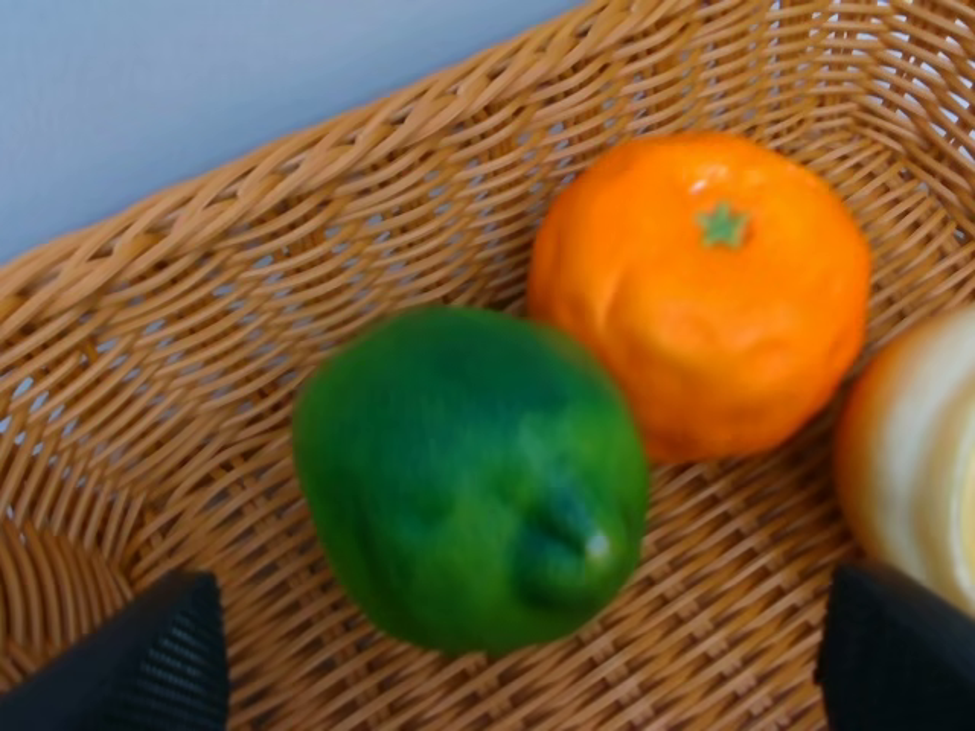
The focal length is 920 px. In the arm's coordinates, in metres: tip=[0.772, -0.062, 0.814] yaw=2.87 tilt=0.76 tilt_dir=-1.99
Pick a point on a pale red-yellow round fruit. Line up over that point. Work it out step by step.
Pale red-yellow round fruit: at (914, 442)
Going straight down, the gripper lands at: (503, 609)
Offset right in the picture ≈ 0.079 m
Offset up in the picture ≈ 0.031 m
Picture right, in the arm's axes = (cos(yaw), sin(yaw)) = (cos(2.87), sin(2.87)) = (-0.963, 0.268)
Picture up, in the arm's axes = (-sin(yaw), cos(yaw)) = (-0.268, -0.963)
Move = offset right × picture right + offset up × picture up = 0.079 × (-0.963, 0.268) + 0.031 × (-0.268, -0.963) = (-0.084, -0.009) m
Goal = tip + move = (0.772, -0.062) + (-0.084, -0.009) = (0.688, -0.071) m
Length of the move = √((-0.084)² + (-0.009)²) = 0.084 m
Lined up before the move (within 0.02 m)? 0.084 ≥ 0.02, so no
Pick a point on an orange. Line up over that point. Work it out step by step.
Orange: at (701, 291)
Going straight down, the gripper lands at: (503, 609)
Offset right in the picture ≈ 0.039 m
Offset up in the picture ≈ 0.058 m
Picture right, in the arm's axes = (cos(yaw), sin(yaw)) = (cos(2.87), sin(2.87)) = (-0.963, 0.268)
Picture up, in the arm's axes = (-sin(yaw), cos(yaw)) = (-0.268, -0.963)
Move = offset right × picture right + offset up × picture up = 0.039 × (-0.963, 0.268) + 0.058 × (-0.268, -0.963) = (-0.053, -0.045) m
Goal = tip + move = (0.772, -0.062) + (-0.053, -0.045) = (0.719, -0.107) m
Length of the move = √((-0.053)² + (-0.045)²) = 0.070 m
Lined up before the move (within 0.02 m)? 0.070 ≥ 0.02, so no
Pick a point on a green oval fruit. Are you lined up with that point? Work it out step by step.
Green oval fruit: at (474, 480)
Going straight down, the gripper lands at: (503, 609)
Offset right in the picture ≈ -0.005 m
Offset up in the picture ≈ 0.018 m
Picture right, in the arm's axes = (cos(yaw), sin(yaw)) = (cos(2.87), sin(2.87)) = (-0.963, 0.268)
Picture up, in the arm's axes = (-sin(yaw), cos(yaw)) = (-0.268, -0.963)
Move = offset right × picture right + offset up × picture up = -0.005 × (-0.963, 0.268) + 0.018 × (-0.268, -0.963) = (0.000, -0.019) m
Goal = tip + move = (0.772, -0.062) + (0.000, -0.019) = (0.772, -0.081) m
Length of the move = √(0.000² + (-0.019)²) = 0.019 m
Lined up (within 0.02 m)? 0.019 < 0.02, so yes
